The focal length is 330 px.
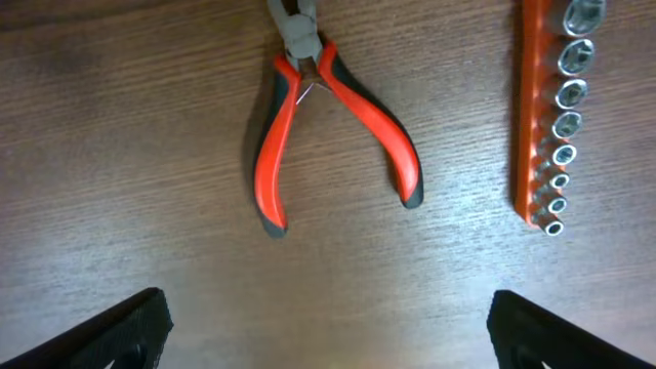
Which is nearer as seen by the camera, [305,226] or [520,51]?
[520,51]

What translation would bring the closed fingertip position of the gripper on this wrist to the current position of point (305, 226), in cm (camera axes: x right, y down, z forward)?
(-1.0, -1.3, 7.6)

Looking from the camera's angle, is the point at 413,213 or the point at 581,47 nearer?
the point at 581,47

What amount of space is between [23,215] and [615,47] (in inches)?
11.02

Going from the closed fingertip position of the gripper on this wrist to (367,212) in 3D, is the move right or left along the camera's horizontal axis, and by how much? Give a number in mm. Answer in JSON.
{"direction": "right", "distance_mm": 22}

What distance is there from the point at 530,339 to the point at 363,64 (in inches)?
4.28

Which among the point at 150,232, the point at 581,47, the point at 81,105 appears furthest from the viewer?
the point at 150,232

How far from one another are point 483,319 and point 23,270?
0.27 m

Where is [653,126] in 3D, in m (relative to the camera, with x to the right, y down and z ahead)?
(0.152, -0.026, 0.153)

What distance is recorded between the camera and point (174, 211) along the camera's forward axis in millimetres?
164

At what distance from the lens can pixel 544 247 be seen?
0.600 ft

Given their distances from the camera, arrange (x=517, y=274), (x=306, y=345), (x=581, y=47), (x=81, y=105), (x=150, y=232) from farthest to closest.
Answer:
(x=306, y=345) > (x=517, y=274) > (x=150, y=232) > (x=81, y=105) > (x=581, y=47)

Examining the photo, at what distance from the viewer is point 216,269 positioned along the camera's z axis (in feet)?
0.60

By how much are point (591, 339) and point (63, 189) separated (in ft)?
0.66

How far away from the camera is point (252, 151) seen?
151 mm

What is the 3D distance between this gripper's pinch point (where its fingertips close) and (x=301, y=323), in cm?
12.0

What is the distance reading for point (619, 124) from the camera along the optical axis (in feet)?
0.50

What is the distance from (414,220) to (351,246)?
3.6 cm

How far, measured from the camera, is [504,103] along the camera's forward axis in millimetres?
145

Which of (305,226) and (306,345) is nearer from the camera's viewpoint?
(305,226)

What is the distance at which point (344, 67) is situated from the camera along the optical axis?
0.13 m

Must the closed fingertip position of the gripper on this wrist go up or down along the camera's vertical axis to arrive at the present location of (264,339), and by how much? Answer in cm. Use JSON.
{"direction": "down", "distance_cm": 6.3}

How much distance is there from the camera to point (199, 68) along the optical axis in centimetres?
13.4

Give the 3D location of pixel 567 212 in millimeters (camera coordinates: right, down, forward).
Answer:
(127, 15, 173)

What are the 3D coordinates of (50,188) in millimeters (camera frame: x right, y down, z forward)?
(-130, 2, 156)

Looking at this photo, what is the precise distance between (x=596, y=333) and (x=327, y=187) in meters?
0.21

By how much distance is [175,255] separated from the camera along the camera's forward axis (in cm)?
17.6
